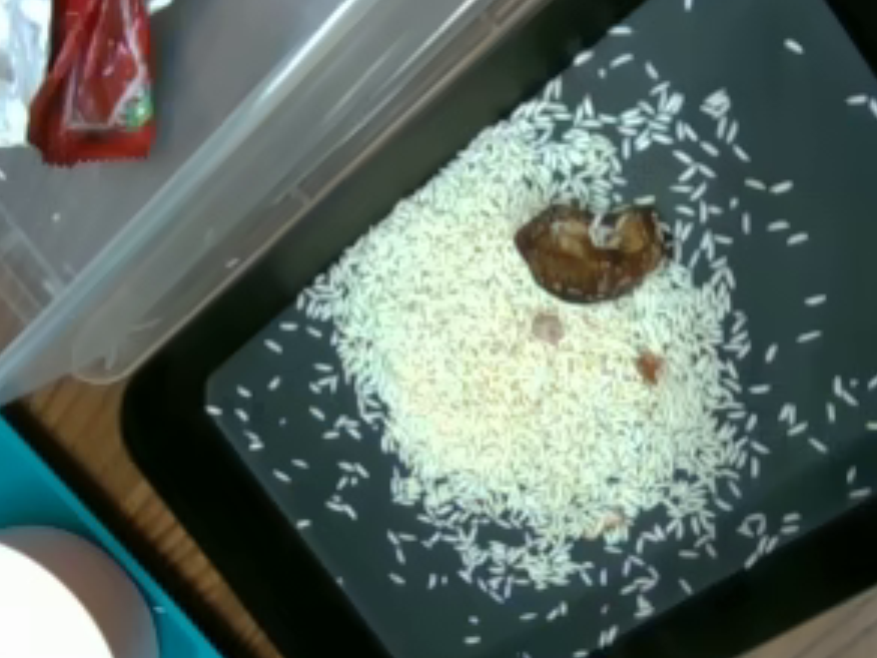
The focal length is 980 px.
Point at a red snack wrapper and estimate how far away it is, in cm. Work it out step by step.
Position in the image: (91, 112)
Opposite edges: (52, 49), (151, 49)
Span in the image = 151 - 52 = 99 px
Real span ≈ 3.0 cm
Depth = focal length · real span / span in the image = 980 · 3.0 / 99 = 29.7 cm
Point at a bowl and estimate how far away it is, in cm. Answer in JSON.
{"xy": [13, 629], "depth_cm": 41.9}
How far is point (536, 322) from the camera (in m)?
0.318
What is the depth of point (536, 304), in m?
0.318
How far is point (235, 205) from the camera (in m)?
0.293
